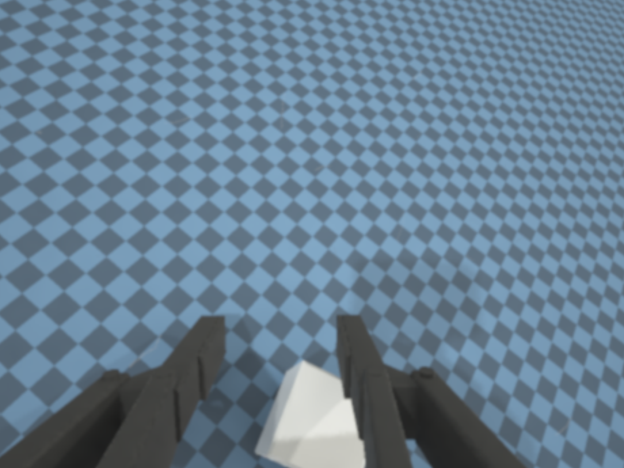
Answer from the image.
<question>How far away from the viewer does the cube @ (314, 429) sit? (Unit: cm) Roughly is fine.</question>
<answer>14 cm</answer>
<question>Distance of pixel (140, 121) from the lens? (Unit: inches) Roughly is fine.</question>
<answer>8 in</answer>
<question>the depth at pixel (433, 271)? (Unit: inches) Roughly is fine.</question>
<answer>9 in</answer>
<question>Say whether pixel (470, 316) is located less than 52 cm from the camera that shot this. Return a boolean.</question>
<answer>true</answer>
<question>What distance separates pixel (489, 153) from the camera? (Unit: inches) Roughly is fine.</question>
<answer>11 in</answer>
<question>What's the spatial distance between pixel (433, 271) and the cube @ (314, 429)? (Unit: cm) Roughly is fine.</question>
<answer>12 cm</answer>
